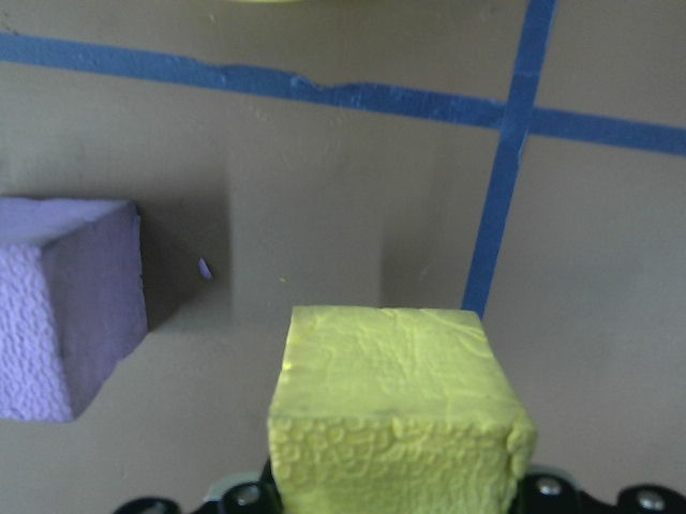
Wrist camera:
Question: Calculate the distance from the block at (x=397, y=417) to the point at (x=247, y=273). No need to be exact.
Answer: 0.11 m

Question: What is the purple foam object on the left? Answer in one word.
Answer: Block

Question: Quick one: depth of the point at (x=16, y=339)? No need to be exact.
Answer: 0.15 m

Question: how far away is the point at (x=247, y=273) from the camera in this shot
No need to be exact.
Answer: 0.21 m

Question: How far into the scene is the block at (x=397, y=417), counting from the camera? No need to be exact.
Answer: 0.11 m

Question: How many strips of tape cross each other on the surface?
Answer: Two strips of tape cross each other.

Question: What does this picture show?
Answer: A gripper at the bottom edge is at a yellow foam block, with a purple foam block to the left and blue tape lines on a grayish-brown surface.

